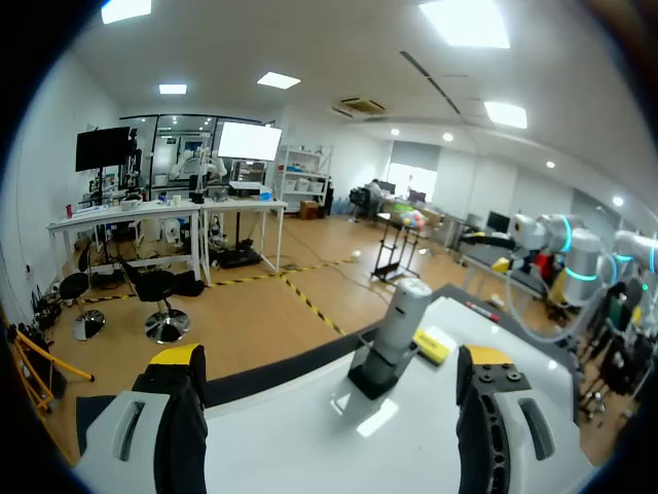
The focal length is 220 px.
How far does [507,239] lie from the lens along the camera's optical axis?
1.335 ft

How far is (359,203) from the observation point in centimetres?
514.3

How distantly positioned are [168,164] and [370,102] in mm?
4720

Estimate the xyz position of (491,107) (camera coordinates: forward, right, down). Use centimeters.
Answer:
(183.9, 213.0, -199.3)

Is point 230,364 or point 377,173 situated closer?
point 230,364

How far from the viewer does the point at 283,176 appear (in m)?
4.189

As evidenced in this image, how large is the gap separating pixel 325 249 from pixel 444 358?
2810mm

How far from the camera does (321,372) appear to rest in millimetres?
337

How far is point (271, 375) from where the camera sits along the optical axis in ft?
1.016

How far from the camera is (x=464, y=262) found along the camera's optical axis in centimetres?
378.3

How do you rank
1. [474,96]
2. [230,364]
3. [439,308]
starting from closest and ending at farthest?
[439,308] < [230,364] < [474,96]

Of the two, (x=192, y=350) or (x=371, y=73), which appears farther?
(x=371, y=73)

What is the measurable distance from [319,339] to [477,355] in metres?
1.522

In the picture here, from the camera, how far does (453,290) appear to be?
0.739 m

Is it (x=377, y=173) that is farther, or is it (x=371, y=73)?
(x=377, y=173)

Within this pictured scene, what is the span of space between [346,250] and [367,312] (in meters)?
1.487

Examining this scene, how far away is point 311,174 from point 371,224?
1.888m

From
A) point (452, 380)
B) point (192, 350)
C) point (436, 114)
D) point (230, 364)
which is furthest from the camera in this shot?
point (436, 114)

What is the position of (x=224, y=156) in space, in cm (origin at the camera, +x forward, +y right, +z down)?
(172.5, -103.8, -92.7)

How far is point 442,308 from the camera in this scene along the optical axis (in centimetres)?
60.4

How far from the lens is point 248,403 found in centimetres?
24.6

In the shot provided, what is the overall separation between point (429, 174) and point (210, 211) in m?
4.933

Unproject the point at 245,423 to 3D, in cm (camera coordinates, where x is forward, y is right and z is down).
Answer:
(21.3, -12.2, 23.1)
